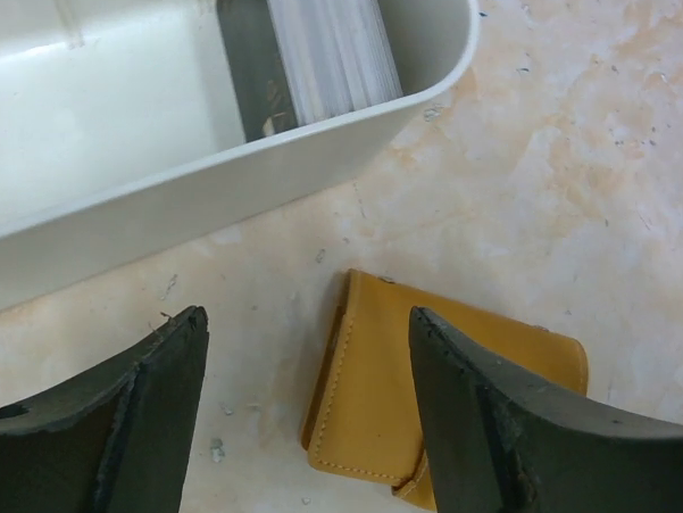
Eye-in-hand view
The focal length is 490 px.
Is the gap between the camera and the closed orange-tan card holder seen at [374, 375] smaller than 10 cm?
no
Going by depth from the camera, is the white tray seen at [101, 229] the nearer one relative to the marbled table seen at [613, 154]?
yes
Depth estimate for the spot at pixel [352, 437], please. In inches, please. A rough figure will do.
7 in
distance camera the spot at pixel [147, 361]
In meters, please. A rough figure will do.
0.10 m
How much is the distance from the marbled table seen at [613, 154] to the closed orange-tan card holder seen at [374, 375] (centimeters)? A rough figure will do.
17 cm
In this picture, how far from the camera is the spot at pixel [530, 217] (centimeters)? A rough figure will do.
24 cm
